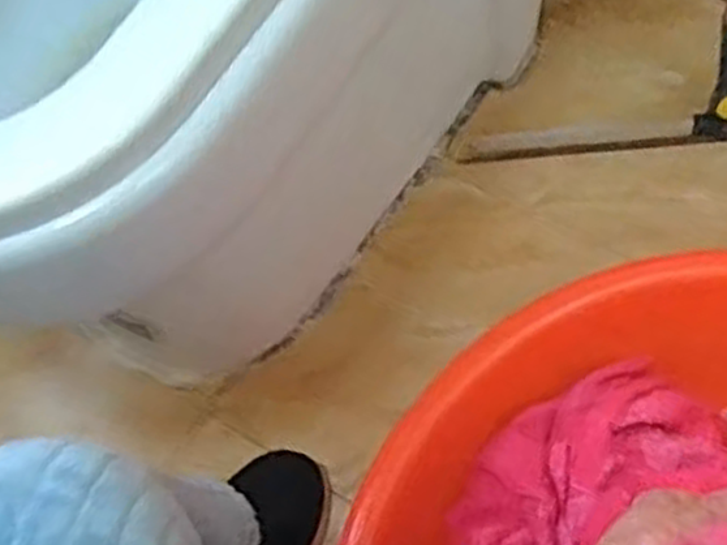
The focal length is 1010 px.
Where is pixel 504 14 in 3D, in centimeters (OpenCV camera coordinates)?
(12.2, -21.9, 86.6)

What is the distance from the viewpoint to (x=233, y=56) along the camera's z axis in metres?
0.542

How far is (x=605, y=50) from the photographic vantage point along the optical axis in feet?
3.125

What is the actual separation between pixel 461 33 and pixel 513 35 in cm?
10.6

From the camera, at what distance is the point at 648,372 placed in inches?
29.03

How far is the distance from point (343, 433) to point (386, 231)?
0.189 m

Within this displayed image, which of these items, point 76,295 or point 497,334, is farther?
point 497,334

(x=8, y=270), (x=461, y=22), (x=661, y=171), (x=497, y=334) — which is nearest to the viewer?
(x=8, y=270)

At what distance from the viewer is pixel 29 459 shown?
381mm

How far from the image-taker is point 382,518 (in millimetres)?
668

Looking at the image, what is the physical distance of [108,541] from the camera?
362mm

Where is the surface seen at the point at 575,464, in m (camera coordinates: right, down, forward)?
(0.150, 0.136, 0.695)

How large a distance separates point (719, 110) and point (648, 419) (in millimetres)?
319

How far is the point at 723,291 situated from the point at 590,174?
22.5cm

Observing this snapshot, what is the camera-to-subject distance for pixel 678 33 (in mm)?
937

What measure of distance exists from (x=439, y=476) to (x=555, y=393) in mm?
108

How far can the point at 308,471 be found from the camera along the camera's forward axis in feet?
2.682

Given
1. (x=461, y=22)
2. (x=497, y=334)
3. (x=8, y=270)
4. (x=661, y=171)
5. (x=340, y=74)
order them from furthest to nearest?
(x=661, y=171), (x=461, y=22), (x=497, y=334), (x=340, y=74), (x=8, y=270)

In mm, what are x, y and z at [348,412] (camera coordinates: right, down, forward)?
(-11, 119, 859)

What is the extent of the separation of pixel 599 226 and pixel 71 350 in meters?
0.481

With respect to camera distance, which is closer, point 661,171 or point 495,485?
point 495,485

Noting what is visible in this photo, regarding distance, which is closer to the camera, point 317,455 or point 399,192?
point 317,455

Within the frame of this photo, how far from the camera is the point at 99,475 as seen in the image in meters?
0.381
